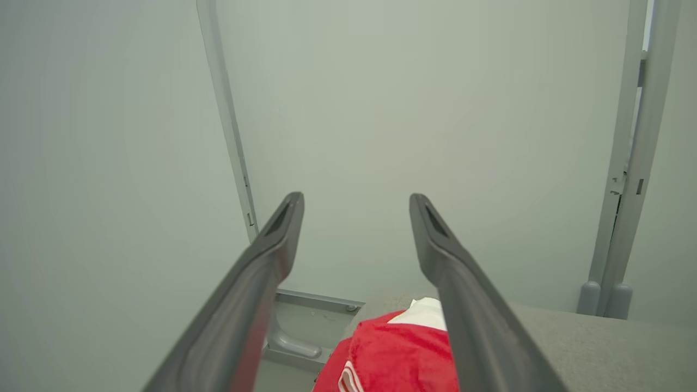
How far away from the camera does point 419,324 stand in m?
0.314

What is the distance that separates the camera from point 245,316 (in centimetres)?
6.2

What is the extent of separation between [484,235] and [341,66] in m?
0.569

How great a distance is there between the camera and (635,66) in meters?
0.484

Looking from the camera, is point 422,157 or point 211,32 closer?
point 211,32

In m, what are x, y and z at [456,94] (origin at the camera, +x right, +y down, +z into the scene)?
(0.250, -0.215, 0.610)

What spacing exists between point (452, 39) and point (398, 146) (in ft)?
0.871

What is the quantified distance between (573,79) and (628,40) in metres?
0.110

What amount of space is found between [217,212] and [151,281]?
0.180 meters

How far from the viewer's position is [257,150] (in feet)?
2.770

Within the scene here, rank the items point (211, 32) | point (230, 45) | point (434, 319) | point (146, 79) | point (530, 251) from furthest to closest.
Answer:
point (230, 45)
point (530, 251)
point (211, 32)
point (146, 79)
point (434, 319)

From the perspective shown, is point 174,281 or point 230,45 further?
point 230,45

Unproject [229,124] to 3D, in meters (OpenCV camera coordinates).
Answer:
(-0.275, -0.146, 0.617)

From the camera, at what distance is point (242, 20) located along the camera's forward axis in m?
0.733

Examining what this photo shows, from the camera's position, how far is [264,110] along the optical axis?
79.3cm

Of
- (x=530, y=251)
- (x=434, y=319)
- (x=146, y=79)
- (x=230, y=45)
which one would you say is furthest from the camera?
(x=230, y=45)

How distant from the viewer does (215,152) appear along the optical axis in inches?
23.04

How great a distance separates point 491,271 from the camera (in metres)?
0.699

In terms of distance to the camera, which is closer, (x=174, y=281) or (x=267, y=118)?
(x=174, y=281)

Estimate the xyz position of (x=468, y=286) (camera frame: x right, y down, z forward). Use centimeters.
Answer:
(3.1, 2.5, 6.8)

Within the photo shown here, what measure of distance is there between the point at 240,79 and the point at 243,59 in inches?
2.32

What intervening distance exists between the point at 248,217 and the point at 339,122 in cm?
34.6

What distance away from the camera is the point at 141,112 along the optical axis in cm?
47.2
